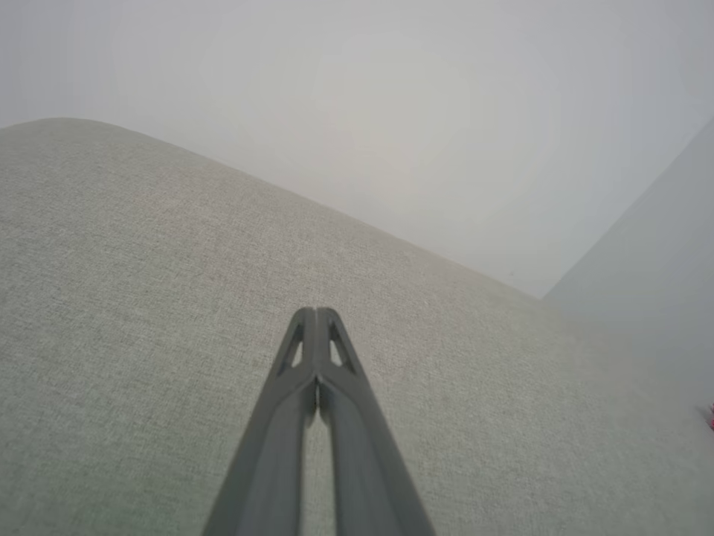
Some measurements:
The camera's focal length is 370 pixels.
Could you estimate how much farther point (471, 411) is from the camera than point (75, 318)? No need to be exact. Tell me briefly.
Just about 86 mm.
How much distance separates the camera from point (152, 348)? No need to be exact. Tell me briefly.
The depth is 201 mm.
How far away does point (62, 284) sit from the point where this was shot? No need to be exact. Tell me briefly.
207 mm or so.
does the camera sit more than 400 mm from point (268, 117)
Reply YES or NO.
YES
Say the depth of point (666, 210). No need to be exact. Tell me briefly.
Close to 724 mm.
